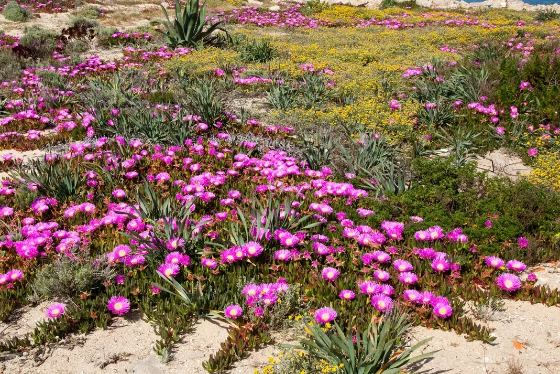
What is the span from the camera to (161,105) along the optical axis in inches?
254

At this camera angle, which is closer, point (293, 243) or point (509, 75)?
point (293, 243)

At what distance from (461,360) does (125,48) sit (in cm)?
1038

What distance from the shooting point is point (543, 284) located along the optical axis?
387 cm

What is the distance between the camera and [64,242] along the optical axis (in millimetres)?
3726

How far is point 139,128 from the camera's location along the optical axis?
5.85 meters

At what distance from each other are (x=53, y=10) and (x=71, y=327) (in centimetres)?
1614

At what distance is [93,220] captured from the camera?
4113 millimetres

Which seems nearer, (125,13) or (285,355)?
(285,355)

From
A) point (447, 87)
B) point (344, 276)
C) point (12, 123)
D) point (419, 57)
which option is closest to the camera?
point (344, 276)

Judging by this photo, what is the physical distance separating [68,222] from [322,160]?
2734 mm

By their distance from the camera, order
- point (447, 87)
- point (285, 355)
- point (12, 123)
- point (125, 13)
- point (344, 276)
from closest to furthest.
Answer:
point (285, 355) < point (344, 276) < point (12, 123) < point (447, 87) < point (125, 13)

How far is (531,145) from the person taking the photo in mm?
6497

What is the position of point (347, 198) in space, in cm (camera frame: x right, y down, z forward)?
(63, 10, 469)

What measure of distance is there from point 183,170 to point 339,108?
2973 mm

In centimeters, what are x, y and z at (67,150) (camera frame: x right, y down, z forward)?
(-253, -44, 565)

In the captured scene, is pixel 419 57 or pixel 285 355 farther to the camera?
pixel 419 57

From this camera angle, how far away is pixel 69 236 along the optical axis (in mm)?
3864

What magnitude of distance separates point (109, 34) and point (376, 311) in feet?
38.0

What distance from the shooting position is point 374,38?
13641 millimetres

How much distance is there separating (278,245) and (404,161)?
2.38 m

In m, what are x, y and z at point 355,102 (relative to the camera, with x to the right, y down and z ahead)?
(1.19, -1.35, 7.79)

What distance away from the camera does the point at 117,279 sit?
345 centimetres
